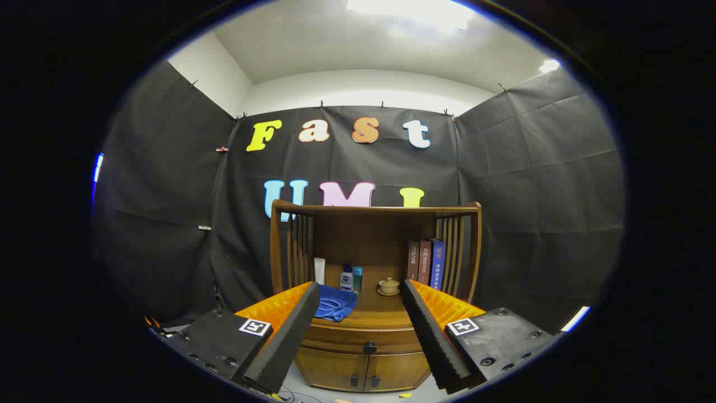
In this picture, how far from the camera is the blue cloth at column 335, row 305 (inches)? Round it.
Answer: Roughly 18 inches from the viewpoint.
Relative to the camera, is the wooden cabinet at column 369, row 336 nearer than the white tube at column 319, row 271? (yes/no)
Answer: yes
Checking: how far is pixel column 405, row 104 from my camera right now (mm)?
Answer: I'd estimate 1385 millimeters.
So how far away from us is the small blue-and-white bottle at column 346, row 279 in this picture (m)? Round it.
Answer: 0.69 meters or so.
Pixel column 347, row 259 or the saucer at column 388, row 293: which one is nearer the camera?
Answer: The saucer at column 388, row 293 is in front.
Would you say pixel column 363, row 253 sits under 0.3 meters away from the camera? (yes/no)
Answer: no
